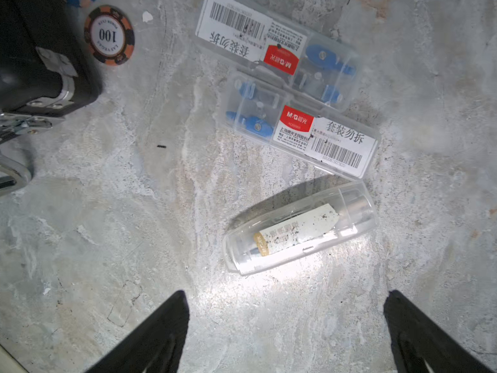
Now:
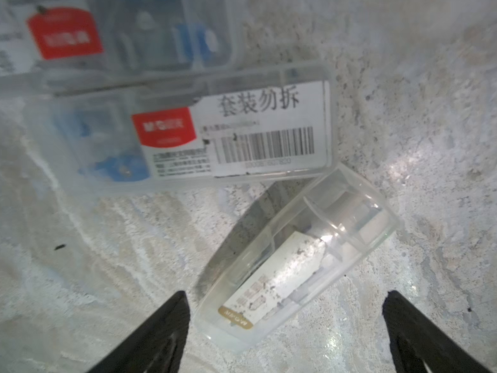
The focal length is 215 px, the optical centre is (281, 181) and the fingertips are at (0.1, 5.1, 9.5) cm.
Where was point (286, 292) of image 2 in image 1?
[302, 239]
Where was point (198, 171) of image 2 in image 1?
[298, 147]
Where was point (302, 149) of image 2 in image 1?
[352, 163]
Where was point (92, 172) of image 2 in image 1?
[240, 117]
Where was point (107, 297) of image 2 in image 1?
[163, 197]
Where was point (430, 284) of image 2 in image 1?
[374, 283]
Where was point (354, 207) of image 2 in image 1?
[361, 207]
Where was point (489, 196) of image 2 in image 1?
[421, 239]
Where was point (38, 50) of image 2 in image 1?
[263, 57]
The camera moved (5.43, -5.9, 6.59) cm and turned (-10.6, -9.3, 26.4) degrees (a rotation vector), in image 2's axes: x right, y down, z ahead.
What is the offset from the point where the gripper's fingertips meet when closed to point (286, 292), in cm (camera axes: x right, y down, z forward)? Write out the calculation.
Match in image 1: (302, 239)
Lens distortion: small
Without the rotation = (302, 239) rotated by (10.6, 9.3, -26.4) degrees = (351, 177)
Disparity in y = 177 - 292 = -115 px
Pixels from centre = 177 - 181 = -4 px
Depth = (focal length * move down - pixels from centre * move ahead) / disparity = (215 * (-5.9) - (-4) * 6.59) / (-115) = (-1268.5 - (-26.36)) / (-115) = -1242.14 / (-115) = 10.8 cm
Right of the camera: about 0.2 cm
Down from the camera: about 5.2 cm
From the fingertips = (right, down, depth) - fingertips = (0.2, 5.2, 10.8) - (0.1, 5.1, 9.5) = (0.1, 0.1, 1.3) cm
Between the fingers? maybe
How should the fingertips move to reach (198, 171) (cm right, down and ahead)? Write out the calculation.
Match in image 1: (298, 147)
Lens distortion: small
Without the rotation = (298, 147) rotated by (10.6, 9.3, -26.4) degrees = (307, 92)
Disparity in x = 307 - 198 = 109 px
Pixels from centre = 307 - 281 = 26 px
Depth = (focal length * move right - pixels from centre * move ahead) / disparity = (215 * 5.43 - 26 * 6.59) / 109 = (1167.45 - 171.34) / 109 = 996.11 / 109 = 9.1 cm
Right of the camera = (x - centre x) * depth / focal length = (198 - 281) * 9.1 / 215 = -3.5 cm
Down from the camera = (y - centre y) * depth / focal length = (171 - 181) * 9.1 / 215 = -0.4 cm
From the fingertips = (right, down, depth) - fingertips = (-3.5, -0.4, 9.1) - (0.1, 5.1, 9.5) = (-3.6, -5.5, -0.4) cm
Between the fingers? no
